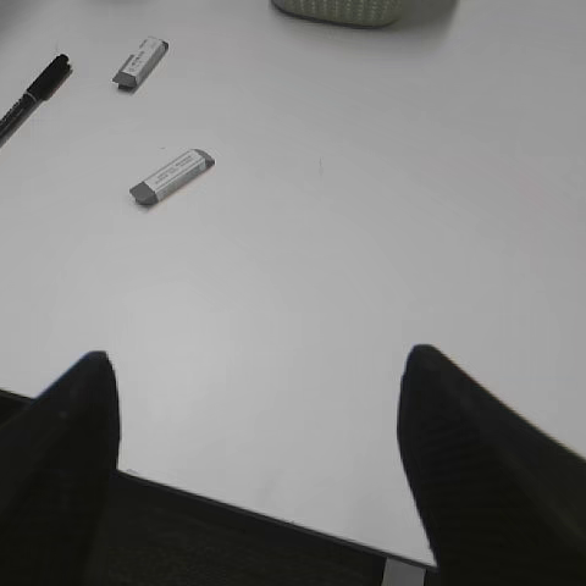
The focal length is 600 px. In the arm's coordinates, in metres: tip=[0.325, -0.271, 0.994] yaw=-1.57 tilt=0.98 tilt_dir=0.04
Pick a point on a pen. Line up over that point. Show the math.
Pen: at (49, 79)
Going straight down, the gripper lands at: (278, 544)
Gap right in the image ≈ -0.169 m
Gap up in the image ≈ 0.333 m
Image right, in the arm's axes = (cos(yaw), sin(yaw)) = (cos(-1.57), sin(-1.57)) = (0.001, -1.000)
Image up, in the arm's axes = (-sin(yaw), cos(yaw)) = (1.000, 0.001)
Move = gap right * image right + gap up * image up = -0.169 * (0.001, -1.000) + 0.333 * (1.000, 0.001) = (0.333, 0.169) m
Target = tip + move = (0.325, -0.271) + (0.333, 0.169) = (0.658, -0.102) m
Length of the move = sqrt(0.333^2 + 0.169^2) = 0.373 m
Lined up before the move (within 0.02 m)? 0.373 >= 0.02, so no
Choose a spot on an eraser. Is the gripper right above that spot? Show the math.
Eraser: at (195, 161)
Going straight down, the gripper lands at: (278, 544)
Gap right in the image ≈ -0.052 m
Gap up in the image ≈ 0.246 m
Image right, in the arm's axes = (cos(yaw), sin(yaw)) = (cos(-1.57), sin(-1.57)) = (0.001, -1.000)
Image up, in the arm's axes = (-sin(yaw), cos(yaw)) = (1.000, 0.001)
Move = gap right * image right + gap up * image up = -0.052 * (0.001, -1.000) + 0.246 * (1.000, 0.001) = (0.246, 0.052) m
Target = tip + move = (0.325, -0.271) + (0.246, 0.052) = (0.571, -0.219) m
Length of the move = sqrt(0.246^2 + 0.052^2) = 0.251 m
Lined up (within 0.02 m)? 0.251 >= 0.02, so no
